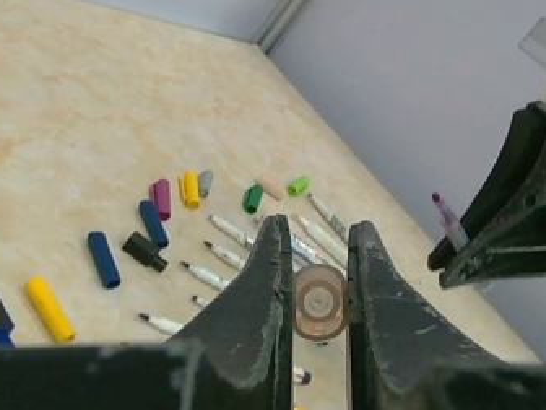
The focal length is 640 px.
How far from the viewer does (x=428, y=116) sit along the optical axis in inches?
34.89

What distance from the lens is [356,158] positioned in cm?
88.9

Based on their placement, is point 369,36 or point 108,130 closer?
point 108,130

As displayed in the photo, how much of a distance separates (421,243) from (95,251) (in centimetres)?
48.4

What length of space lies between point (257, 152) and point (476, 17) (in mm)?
379

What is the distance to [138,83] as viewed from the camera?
66.0 cm

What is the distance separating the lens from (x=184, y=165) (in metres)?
0.600

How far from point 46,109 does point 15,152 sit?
0.242ft

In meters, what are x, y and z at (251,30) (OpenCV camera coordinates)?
(-0.035, -0.281, 1.007)

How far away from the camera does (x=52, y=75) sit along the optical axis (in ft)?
1.884

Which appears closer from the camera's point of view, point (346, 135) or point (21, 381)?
point (21, 381)

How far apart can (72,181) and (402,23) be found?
59.0cm

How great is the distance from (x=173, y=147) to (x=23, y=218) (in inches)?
8.05

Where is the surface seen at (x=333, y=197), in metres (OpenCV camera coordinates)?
(0.072, -0.009, 0.748)

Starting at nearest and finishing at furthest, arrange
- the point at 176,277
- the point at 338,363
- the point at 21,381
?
the point at 21,381, the point at 176,277, the point at 338,363

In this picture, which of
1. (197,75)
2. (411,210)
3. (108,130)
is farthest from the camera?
(411,210)

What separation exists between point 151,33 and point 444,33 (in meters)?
0.401

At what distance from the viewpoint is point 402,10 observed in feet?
2.952

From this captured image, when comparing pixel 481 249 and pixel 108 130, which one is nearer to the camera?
pixel 481 249

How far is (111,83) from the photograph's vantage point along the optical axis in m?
0.625

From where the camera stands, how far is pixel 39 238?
42.5 cm

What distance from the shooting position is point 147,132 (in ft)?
1.972

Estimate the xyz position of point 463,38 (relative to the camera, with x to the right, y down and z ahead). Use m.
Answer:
(0.265, -0.231, 0.850)
